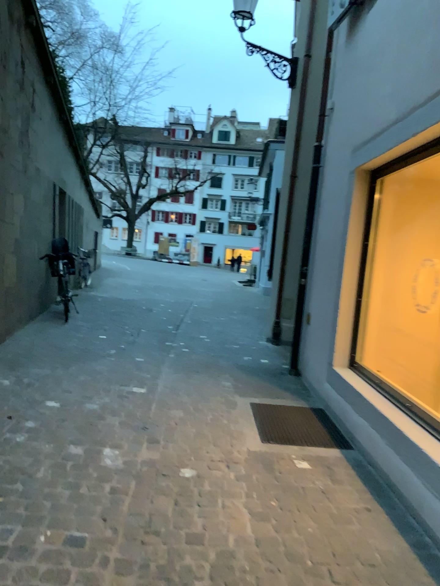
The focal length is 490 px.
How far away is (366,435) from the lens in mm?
3123

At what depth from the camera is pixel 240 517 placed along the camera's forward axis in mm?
2326

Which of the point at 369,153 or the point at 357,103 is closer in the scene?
the point at 369,153

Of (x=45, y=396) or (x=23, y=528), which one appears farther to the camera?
(x=45, y=396)

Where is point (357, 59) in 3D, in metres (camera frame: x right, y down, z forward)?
(1.16, -1.90, 4.08)

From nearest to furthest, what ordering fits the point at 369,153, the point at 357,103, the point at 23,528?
the point at 23,528
the point at 369,153
the point at 357,103

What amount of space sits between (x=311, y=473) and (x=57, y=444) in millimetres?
1519

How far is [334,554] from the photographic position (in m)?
2.09

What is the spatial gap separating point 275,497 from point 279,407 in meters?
1.57

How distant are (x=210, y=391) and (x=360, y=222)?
6.44 feet

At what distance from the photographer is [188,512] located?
2330mm

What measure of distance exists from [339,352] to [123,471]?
2236mm

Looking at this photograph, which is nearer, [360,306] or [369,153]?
[369,153]

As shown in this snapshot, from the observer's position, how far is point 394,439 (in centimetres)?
278

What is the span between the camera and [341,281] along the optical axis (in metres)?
4.16

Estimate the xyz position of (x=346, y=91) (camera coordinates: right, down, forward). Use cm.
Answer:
(113, -174, 434)

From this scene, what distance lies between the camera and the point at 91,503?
7.60 ft

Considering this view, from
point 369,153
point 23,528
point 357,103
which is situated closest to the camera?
point 23,528

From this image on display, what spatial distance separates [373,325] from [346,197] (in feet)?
3.68

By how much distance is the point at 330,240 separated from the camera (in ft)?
14.7

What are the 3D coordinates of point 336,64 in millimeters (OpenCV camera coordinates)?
(1121, -2121, 4652)

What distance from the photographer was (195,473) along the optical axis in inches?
108

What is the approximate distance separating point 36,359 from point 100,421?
5.25 feet
